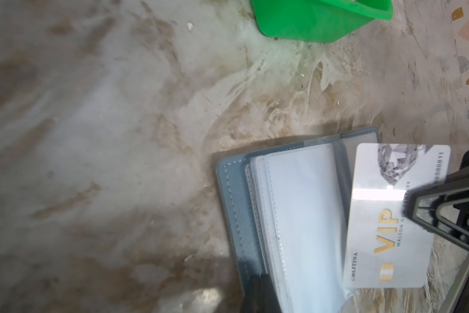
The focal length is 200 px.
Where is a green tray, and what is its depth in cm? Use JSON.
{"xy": [307, 13], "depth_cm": 10.4}
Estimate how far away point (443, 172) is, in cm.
10.9
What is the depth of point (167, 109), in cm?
8.4
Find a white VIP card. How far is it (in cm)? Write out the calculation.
Pixel: (389, 244)
Edge pixels: (387, 287), (404, 144)
Apparent span = sqrt((404 - 387)^2 + (287 - 144)^2) = 144 px
Real span: about 8.1 cm
Depth = focal length * real span / apparent span = 200 * 8.1 / 144 = 11.2 cm
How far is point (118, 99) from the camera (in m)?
0.074
